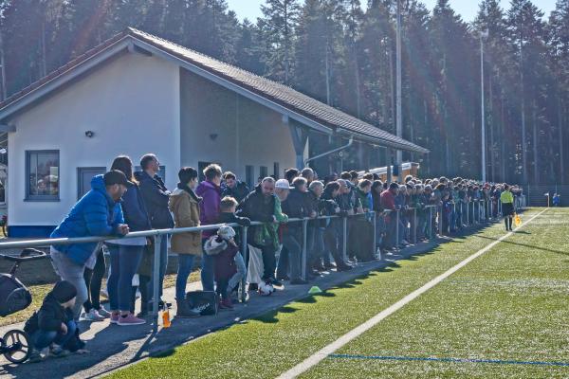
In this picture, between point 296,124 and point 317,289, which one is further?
point 296,124

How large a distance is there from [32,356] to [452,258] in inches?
494

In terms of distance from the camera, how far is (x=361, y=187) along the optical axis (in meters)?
19.1

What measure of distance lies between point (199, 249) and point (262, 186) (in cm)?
214

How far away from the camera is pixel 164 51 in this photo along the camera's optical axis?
80.0 feet

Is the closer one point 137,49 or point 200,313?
point 200,313

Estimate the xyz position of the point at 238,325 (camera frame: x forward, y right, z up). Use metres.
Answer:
(10.13, -0.51, -1.50)

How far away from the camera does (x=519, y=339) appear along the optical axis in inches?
348

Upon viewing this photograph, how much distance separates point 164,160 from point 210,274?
14.2 m

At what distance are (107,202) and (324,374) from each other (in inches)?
119

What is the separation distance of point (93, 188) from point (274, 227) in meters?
4.57

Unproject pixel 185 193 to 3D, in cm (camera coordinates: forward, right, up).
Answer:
(1109, -119, -5)

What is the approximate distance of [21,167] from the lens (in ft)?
89.9

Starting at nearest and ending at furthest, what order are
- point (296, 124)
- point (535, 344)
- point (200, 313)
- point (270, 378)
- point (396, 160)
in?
point (270, 378)
point (535, 344)
point (200, 313)
point (296, 124)
point (396, 160)

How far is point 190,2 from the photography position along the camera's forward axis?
78812 millimetres

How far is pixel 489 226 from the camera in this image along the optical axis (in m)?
33.8

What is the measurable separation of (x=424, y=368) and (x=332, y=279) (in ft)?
25.8

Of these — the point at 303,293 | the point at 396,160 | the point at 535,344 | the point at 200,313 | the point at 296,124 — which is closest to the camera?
the point at 535,344

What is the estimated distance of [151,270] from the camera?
1042cm

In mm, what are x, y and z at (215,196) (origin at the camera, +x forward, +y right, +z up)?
(12133, -906, -94)

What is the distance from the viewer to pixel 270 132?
109ft

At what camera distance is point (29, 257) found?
8070 millimetres

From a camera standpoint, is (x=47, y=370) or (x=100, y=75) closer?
(x=47, y=370)
